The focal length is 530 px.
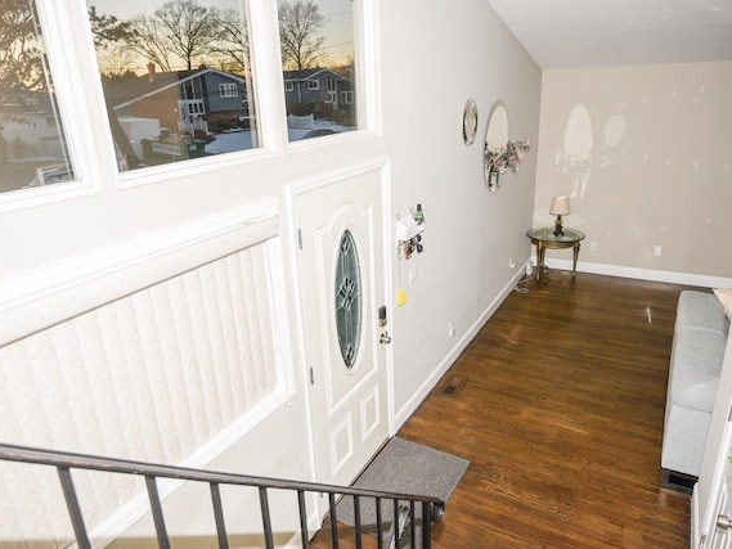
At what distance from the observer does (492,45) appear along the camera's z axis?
5139mm

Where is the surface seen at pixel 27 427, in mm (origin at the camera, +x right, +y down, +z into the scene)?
(-1090, 493, 1677)

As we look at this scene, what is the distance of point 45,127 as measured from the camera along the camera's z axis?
172 cm

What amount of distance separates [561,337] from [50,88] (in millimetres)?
5220

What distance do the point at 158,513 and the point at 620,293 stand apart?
6.86 metres

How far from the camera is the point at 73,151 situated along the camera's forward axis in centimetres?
177

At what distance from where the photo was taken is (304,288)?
9.58 ft

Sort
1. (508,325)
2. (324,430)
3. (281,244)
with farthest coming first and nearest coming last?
(508,325) → (324,430) → (281,244)

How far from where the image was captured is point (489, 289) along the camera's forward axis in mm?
6097

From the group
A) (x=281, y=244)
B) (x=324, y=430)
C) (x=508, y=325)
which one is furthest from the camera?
(x=508, y=325)

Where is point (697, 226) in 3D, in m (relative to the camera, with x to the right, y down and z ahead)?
(4.17, -0.60, 6.74)

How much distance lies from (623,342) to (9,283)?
217 inches

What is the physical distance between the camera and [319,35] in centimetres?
302

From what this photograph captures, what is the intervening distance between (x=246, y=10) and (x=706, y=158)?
6172mm

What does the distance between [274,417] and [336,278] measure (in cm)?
90

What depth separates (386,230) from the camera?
3678 millimetres

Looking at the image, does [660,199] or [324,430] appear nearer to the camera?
[324,430]

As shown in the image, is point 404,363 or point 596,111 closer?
point 404,363

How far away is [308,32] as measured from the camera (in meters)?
2.94

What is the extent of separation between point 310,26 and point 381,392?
2520 millimetres

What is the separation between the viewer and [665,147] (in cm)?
664

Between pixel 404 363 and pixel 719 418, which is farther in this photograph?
pixel 404 363

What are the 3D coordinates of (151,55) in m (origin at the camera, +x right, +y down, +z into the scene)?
(-0.85, -0.87, 2.08)
